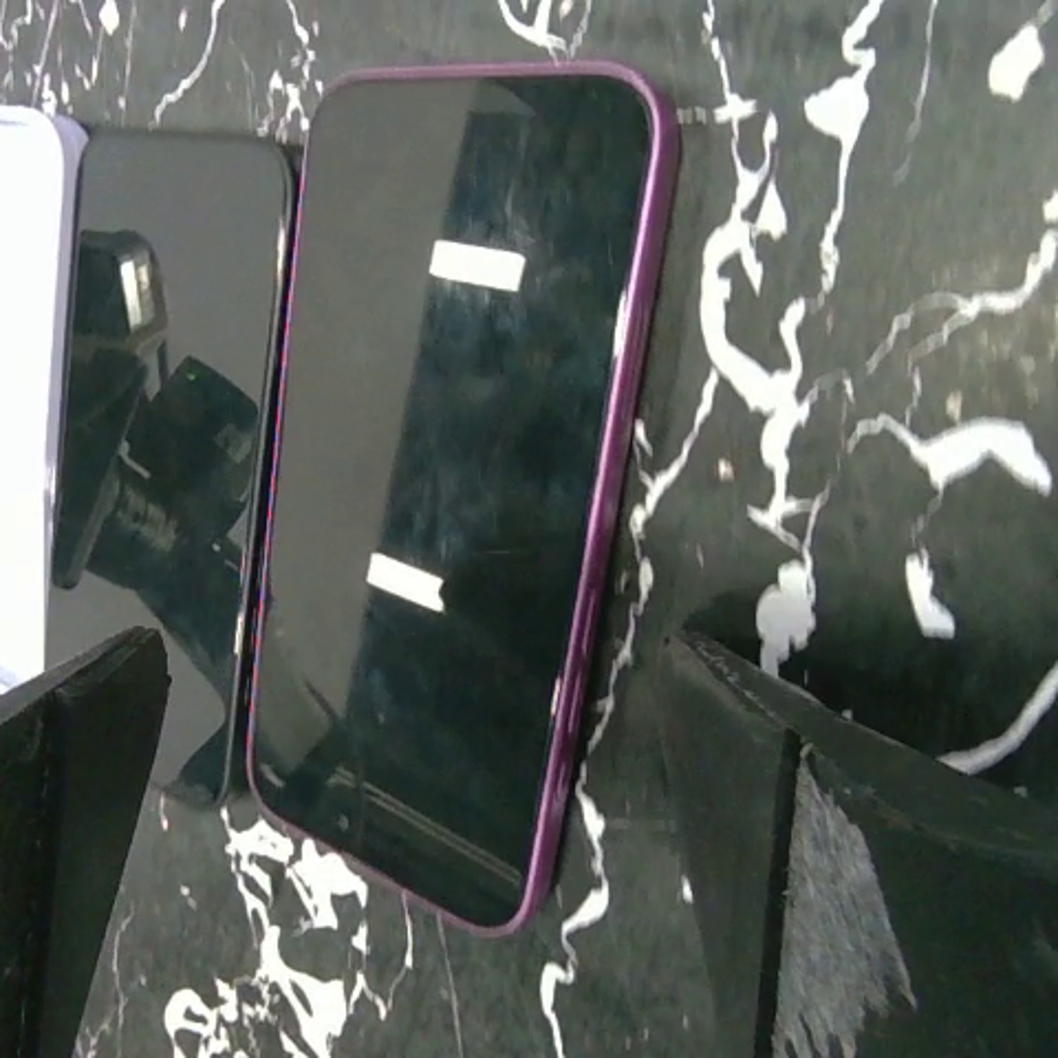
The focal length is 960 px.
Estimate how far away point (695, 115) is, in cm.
14.0
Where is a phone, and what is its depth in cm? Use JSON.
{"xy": [486, 177], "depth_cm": 15.8}
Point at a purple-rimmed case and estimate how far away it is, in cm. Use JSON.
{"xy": [660, 166], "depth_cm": 14.0}
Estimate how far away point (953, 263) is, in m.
0.123
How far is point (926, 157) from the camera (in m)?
0.123
